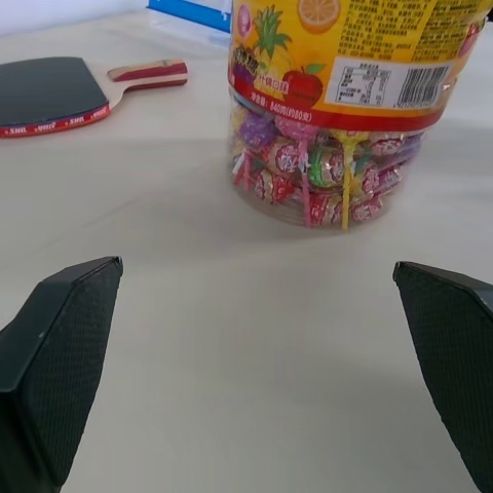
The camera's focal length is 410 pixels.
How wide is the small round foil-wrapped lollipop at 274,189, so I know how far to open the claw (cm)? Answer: approx. 2.6 cm
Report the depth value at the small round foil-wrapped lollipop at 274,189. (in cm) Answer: approx. 24.5 cm
